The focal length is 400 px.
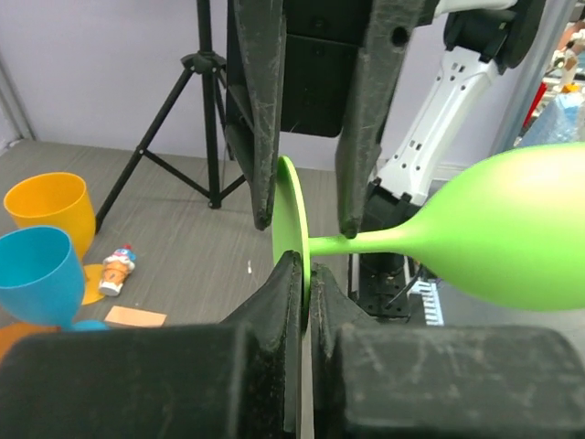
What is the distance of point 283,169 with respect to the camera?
6.24 inches

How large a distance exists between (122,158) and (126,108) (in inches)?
4.21

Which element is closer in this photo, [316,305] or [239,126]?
[316,305]

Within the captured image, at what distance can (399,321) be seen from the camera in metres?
0.54

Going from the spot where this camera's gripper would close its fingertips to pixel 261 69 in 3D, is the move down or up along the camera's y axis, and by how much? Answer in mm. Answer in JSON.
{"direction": "up", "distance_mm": 76}

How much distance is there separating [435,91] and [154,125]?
1.337ft

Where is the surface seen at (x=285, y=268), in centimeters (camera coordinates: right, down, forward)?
(-0.2, 1.6, 12.6)

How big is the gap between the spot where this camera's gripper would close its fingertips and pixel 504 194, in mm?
82

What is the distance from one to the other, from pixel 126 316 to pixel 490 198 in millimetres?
497

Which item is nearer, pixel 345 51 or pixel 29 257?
pixel 345 51

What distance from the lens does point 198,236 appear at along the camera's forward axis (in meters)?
0.66

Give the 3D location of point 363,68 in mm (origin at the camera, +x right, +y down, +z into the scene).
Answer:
(28, -60, 154)

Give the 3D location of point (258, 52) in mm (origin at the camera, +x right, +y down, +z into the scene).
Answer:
(-13, -63, 151)

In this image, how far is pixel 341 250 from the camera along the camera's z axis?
0.15 metres

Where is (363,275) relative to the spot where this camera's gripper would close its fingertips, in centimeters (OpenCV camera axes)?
(10.2, 6.7, 44.5)

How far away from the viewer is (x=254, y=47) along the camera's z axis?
0.15 meters

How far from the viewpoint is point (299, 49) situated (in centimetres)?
18.1

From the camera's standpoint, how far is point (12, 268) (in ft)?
1.41

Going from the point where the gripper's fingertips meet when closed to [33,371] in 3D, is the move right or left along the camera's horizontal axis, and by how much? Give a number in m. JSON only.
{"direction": "left", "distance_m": 0.027}

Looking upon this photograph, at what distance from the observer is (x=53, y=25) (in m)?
0.75

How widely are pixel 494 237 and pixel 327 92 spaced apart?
0.339 feet

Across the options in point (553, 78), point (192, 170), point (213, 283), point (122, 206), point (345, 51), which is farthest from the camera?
point (553, 78)

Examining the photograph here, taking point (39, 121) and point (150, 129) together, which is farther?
point (39, 121)

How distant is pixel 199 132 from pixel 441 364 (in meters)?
0.85

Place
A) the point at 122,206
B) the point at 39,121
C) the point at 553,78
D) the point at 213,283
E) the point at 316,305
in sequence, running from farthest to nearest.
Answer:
the point at 553,78 → the point at 39,121 → the point at 122,206 → the point at 213,283 → the point at 316,305

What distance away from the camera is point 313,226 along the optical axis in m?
0.69

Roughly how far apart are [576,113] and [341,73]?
62.2 centimetres
